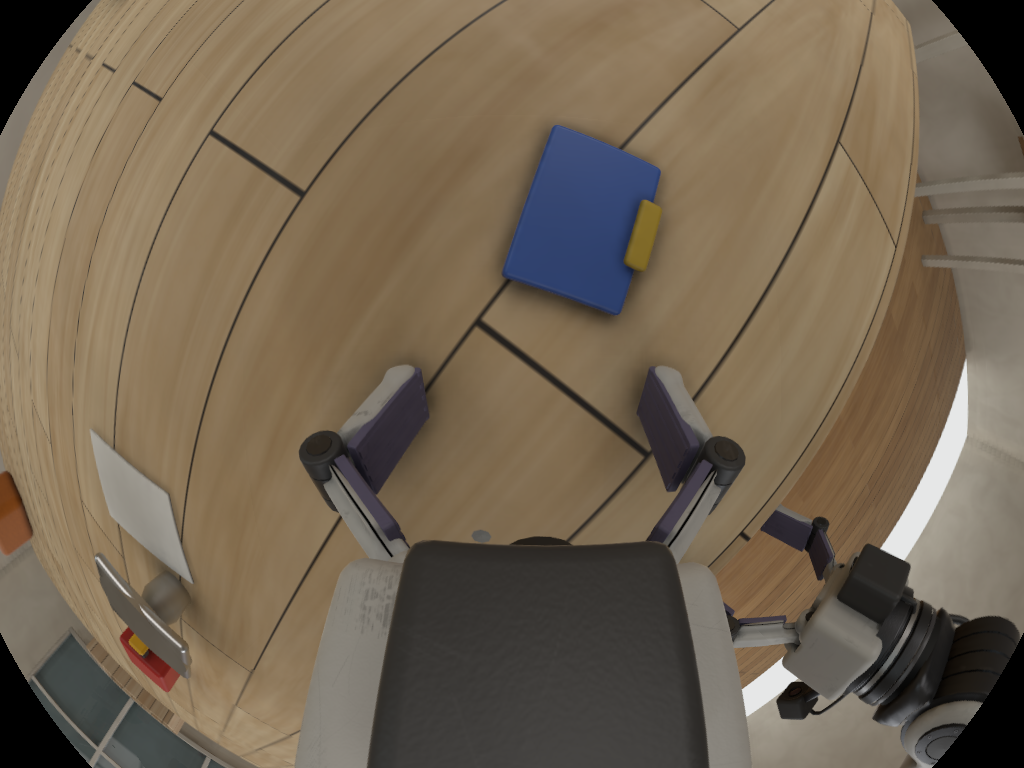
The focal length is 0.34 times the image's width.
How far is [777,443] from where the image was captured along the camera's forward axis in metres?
0.15

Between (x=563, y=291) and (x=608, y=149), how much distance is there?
0.07 metres

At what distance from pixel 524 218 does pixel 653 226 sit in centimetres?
5.1

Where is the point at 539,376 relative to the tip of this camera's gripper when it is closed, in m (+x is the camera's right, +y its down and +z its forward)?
(0.005, -0.004, 0.004)

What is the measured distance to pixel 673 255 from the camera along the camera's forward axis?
0.430 feet

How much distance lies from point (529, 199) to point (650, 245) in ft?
0.17

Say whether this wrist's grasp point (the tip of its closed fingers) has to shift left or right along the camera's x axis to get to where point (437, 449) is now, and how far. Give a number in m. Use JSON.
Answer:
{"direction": "left", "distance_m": 0.039}

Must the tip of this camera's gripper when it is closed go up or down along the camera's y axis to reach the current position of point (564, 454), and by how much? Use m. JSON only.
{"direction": "down", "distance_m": 0.030}

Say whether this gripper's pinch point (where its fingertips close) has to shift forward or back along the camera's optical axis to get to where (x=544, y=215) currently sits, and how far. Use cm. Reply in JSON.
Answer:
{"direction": "back", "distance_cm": 1.8}

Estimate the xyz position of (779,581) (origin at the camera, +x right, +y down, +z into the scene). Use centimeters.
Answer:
(147.4, 108.8, 125.8)

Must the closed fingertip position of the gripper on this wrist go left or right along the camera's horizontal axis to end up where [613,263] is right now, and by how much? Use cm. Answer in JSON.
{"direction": "right", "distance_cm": 3.4}

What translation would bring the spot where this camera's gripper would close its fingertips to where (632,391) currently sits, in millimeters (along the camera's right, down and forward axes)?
(46, 2, 7)

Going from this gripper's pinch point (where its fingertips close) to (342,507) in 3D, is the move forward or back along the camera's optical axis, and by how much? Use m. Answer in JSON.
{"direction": "back", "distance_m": 0.054}

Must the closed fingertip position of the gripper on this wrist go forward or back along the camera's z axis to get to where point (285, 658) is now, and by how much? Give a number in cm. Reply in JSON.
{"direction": "forward", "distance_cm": 5.1}

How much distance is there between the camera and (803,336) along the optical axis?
141 mm

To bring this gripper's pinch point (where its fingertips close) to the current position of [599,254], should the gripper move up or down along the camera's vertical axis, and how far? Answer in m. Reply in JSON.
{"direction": "up", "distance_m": 0.051}

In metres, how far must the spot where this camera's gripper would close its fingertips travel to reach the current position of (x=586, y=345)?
0.03

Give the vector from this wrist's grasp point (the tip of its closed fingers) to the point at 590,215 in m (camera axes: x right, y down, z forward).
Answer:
(0.024, -0.066, -0.017)

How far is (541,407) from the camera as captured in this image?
0.14m

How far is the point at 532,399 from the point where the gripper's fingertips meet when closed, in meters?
0.008
